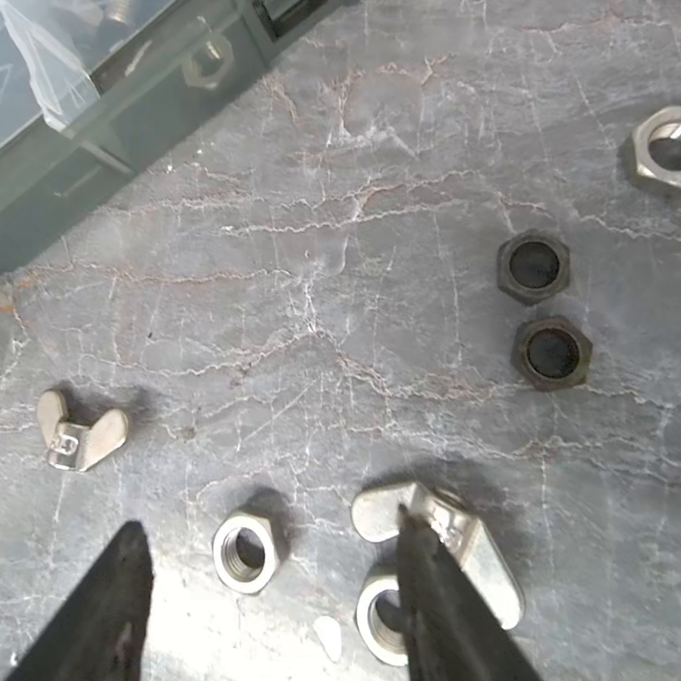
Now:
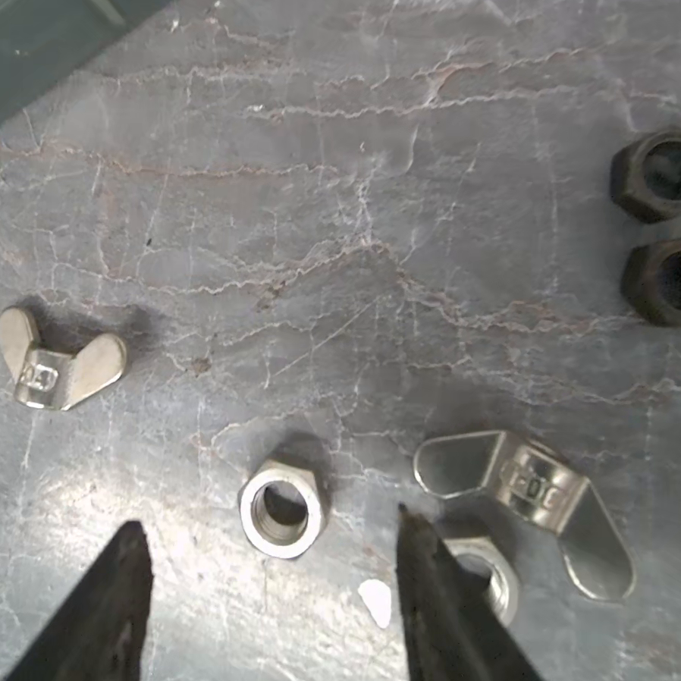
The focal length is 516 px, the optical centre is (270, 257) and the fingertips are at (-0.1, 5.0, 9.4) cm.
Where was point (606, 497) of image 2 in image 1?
[507, 540]
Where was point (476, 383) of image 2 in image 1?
[401, 443]
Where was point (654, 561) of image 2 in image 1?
[557, 599]
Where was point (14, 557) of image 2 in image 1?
[46, 598]
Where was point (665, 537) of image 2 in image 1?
[564, 577]
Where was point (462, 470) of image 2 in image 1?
[386, 517]
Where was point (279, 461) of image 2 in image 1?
[243, 512]
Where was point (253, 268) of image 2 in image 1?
[227, 353]
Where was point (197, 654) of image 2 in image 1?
out of view
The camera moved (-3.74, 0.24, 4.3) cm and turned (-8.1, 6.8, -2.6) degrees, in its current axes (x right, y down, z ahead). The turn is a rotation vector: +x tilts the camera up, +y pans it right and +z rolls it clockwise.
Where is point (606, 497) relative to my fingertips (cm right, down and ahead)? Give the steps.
In image 1: (507, 540)
Lens distortion: small
Corrected for the turn = (507, 540) rotated by (8.1, -6.8, 2.6) degrees = (414, 450)
Parallax in x = 414 − 606 = -192 px
Pixels from centre = 414 − 270 = 144 px
Depth = (focal length × move right − pixels from centre × move ahead) ÷ parallax = (516 × (-3.74) − 144 × 4.3) ÷ (-192) = (-1929.84 − 619.2) ÷ (-192) = -2549.04 ÷ (-192) = 13.3 cm
Right of the camera ≈ 8.7 cm
Down from the camera ≈ 5.8 cm
Offset = (right, down, depth) − fingertips = (8.7, 5.8, 13.3) − (-0.1, 5.0, 9.4) = (8.8, 0.8, 3.9) cm
If I closed now, would that point be between the fingertips? no
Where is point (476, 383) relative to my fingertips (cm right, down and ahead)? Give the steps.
In image 1: (401, 443)
Lens distortion: small
Corrected for the turn = (401, 443) rotated by (8.1, -6.8, 2.6) degrees = (327, 365)
Parallax in x = 327 − 476 = -149 px
Pixels from centre = 327 − 270 = 57 px
Depth = (focal length × move right − pixels from centre × move ahead) ÷ parallax = (516 × (-3.74) − 57 × 4.3) ÷ (-149) = (-1929.84 − 245.1) ÷ (-149) = -2174.94 ÷ (-149) = 14.6 cm
Right of the camera ≈ 5.8 cm
Down from the camera ≈ 3.3 cm
Offset = (right, down, depth) − fingertips = (5.8, 3.3, 14.6) − (-0.1, 5.0, 9.4) = (5.9, -1.7, 5.2) cm
If I closed now, would that point be between the fingertips? no
